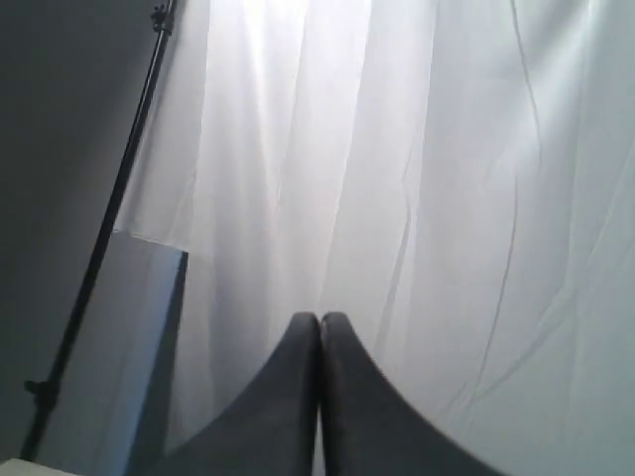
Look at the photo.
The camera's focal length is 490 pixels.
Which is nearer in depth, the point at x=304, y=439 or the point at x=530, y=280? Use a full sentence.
Out of the point at x=304, y=439 and the point at x=530, y=280, closest to the camera is the point at x=304, y=439.
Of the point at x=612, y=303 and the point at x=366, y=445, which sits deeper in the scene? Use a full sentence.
Of the point at x=612, y=303 and the point at x=366, y=445, the more distant from the viewpoint is the point at x=612, y=303.
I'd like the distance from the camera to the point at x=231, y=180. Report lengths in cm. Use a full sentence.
The point at x=231, y=180 appears at a camera distance of 79.8 cm.
